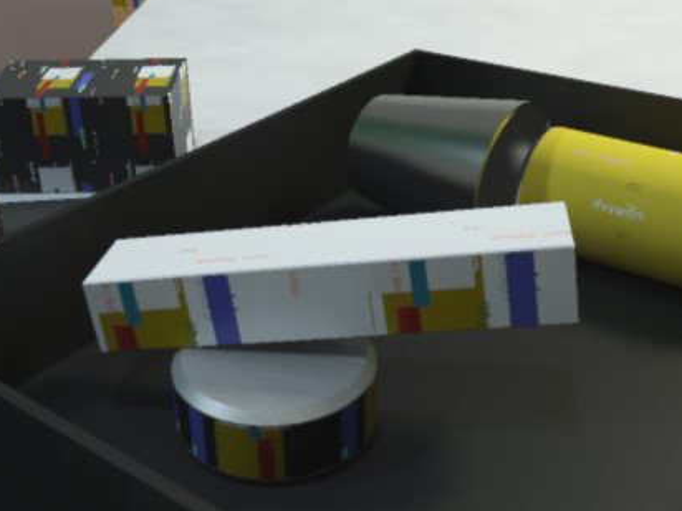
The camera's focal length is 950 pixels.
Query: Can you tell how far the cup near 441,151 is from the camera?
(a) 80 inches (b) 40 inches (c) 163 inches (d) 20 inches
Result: d
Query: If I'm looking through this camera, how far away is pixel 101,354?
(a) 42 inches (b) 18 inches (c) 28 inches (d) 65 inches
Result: b
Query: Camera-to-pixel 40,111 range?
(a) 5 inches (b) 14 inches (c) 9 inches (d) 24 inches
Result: d
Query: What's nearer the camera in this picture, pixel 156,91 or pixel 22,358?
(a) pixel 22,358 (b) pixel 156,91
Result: a
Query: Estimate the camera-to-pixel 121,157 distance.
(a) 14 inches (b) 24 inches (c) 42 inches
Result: b
